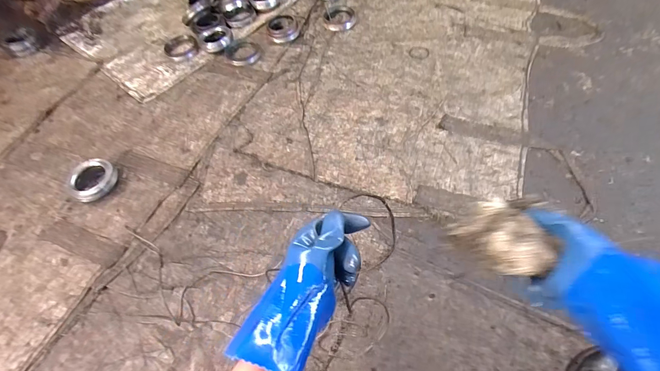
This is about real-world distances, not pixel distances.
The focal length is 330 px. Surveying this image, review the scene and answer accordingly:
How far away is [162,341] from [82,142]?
0.837 meters

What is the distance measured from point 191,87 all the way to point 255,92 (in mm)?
279

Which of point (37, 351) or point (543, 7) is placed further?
point (543, 7)

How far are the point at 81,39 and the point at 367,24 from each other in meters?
1.409

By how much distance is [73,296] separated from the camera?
2.946ft

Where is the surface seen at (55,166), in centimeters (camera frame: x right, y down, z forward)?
(-96.4, -6.8, 115.0)

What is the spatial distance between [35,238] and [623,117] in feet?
6.372

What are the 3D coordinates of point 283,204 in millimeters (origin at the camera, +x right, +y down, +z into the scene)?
(-144, 58, 1025)

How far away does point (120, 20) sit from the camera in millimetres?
1696

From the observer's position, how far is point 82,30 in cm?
167.0

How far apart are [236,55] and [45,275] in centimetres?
104.3

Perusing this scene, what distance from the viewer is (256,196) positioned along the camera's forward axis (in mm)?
1044

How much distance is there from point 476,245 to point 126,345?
873 mm

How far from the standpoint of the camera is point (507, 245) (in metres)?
0.385

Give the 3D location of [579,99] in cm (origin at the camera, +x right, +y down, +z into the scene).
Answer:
(88.1, -30.4, 116.0)

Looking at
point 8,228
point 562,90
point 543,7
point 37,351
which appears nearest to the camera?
point 37,351

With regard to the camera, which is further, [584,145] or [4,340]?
[584,145]

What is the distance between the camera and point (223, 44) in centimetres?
144.8

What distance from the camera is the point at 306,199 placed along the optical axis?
1.032 metres

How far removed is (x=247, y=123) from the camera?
1.217 meters

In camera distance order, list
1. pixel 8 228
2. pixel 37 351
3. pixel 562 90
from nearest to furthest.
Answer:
pixel 37 351
pixel 8 228
pixel 562 90

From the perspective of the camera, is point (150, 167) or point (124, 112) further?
point (124, 112)

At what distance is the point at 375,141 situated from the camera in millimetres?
1133
